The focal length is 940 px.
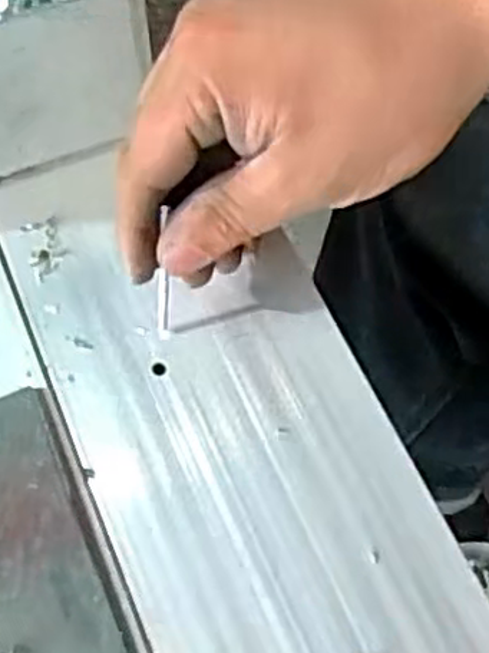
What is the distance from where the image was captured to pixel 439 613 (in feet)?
0.97

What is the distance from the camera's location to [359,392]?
0.33 metres

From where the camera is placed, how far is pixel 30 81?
1.064 ft

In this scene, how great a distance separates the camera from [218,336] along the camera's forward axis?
0.34m

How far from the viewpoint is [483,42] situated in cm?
27.2

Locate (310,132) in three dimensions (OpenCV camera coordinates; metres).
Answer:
(0.019, -0.056, 0.267)

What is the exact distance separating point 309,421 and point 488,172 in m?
0.14

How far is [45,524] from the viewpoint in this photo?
30.6 centimetres

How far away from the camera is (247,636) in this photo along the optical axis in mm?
296

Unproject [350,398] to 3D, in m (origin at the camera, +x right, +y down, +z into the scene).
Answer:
(0.036, 0.024, 0.327)

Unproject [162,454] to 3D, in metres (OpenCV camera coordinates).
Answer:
(-0.028, 0.042, 0.320)

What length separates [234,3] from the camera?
27.0 cm

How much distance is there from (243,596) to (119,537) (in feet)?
0.14

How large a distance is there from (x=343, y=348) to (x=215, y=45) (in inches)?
4.72

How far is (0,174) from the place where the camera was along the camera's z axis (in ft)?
1.18

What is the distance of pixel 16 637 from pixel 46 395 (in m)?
0.08
